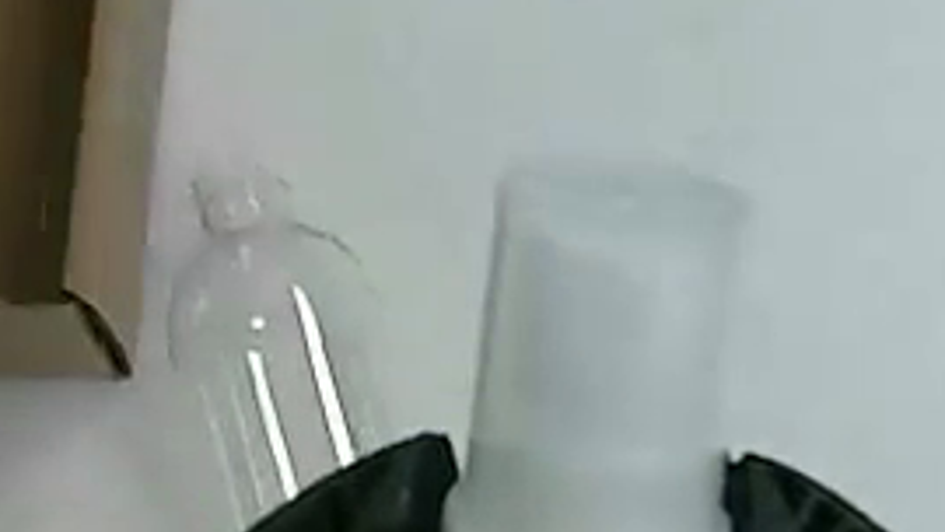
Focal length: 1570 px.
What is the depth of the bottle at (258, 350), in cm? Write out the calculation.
Real size ~ 3.9 cm
Endpoints: (172, 362), (359, 338)
Size in the image = sqrt((359 - 172)**2 + (362 - 338)**2) = 189 px
Distance from the camera = focal length * real size / size in the image = 1570 * 3.9 / 189 = 32.4 cm
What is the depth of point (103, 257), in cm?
30.3
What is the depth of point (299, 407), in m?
0.329
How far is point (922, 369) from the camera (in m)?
0.353
